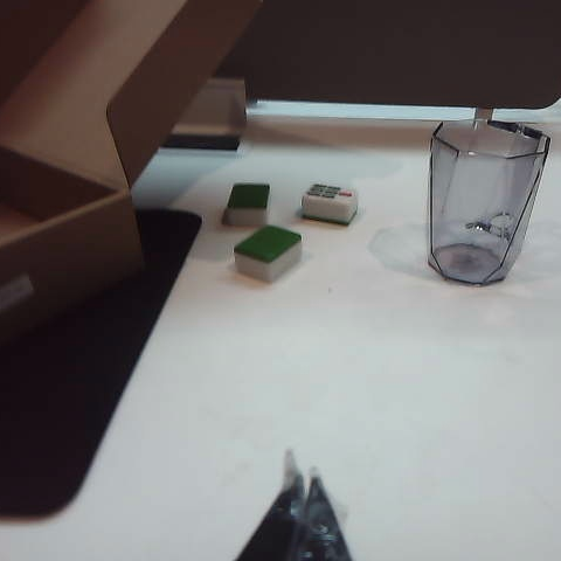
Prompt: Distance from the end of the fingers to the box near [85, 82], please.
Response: about 44.1 centimeters

